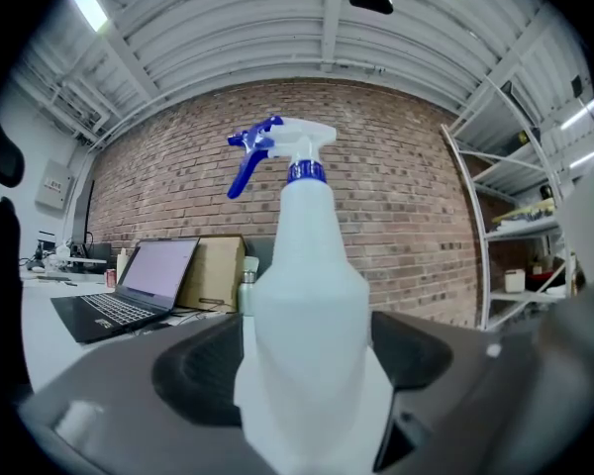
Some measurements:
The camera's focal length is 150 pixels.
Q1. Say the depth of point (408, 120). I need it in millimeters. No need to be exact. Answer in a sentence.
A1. Seen from the camera, point (408, 120) lies at a depth of 831 mm.

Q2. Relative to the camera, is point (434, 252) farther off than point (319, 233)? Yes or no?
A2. yes

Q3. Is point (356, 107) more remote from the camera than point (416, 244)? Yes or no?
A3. yes

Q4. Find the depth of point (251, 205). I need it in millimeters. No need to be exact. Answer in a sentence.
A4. The camera sees point (251, 205) at a depth of 733 mm.

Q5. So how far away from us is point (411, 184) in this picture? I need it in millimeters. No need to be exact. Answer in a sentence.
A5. From where the picture was taken, point (411, 184) is about 726 mm away.

